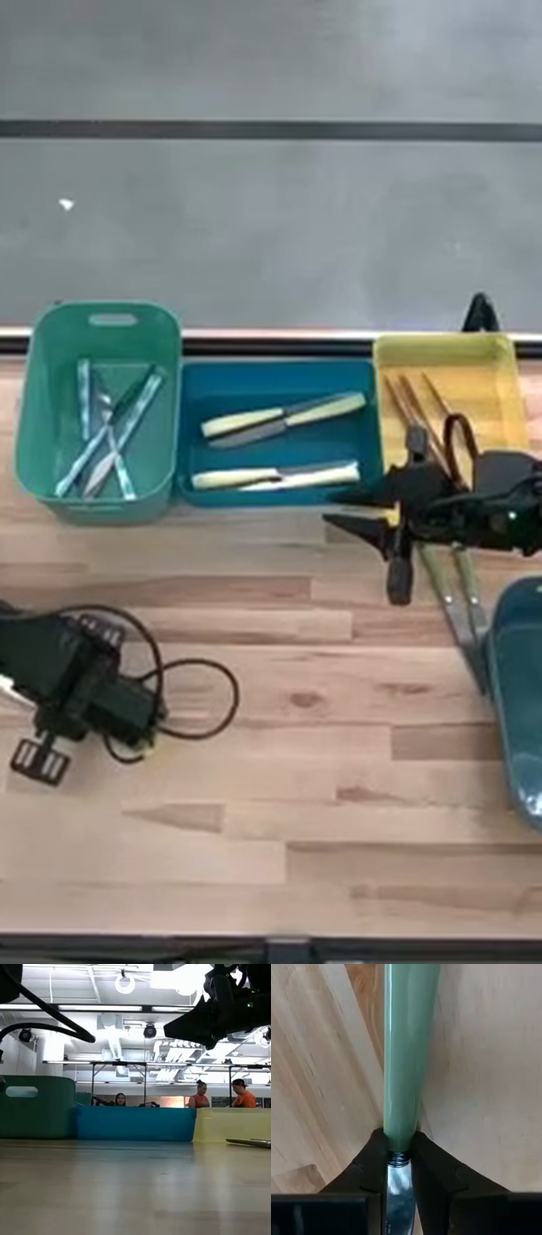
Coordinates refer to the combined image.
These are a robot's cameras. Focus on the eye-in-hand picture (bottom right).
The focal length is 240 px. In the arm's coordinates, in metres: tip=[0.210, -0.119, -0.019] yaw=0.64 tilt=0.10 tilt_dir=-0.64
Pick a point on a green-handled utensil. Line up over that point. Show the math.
Green-handled utensil: at (403, 1053)
Where the gripper would land: (400, 1143)
Offset right in the picture ~ -0.002 m
Offset up in the picture ~ 0.045 m
Picture right, in the arm's axes = (cos(yaw), sin(yaw)) = (cos(0.64), sin(0.64)) = (0.802, 0.597)
Picture up, in the arm's axes = (-sin(yaw), cos(yaw)) = (-0.597, 0.802)
Move = offset right * picture right + offset up * picture up = -0.002 * (0.802, 0.597) + 0.045 * (-0.597, 0.802) = (-0.028, 0.035) m
Goal = tip + move = (0.210, -0.119) + (-0.028, 0.035) = (0.182, -0.084) m
Distance to move = sqrt((-0.028)**2 + 0.035**2) = 0.045 m
Lined up to begin with (within 0.02 m)? 0.045 >= 0.02, so no
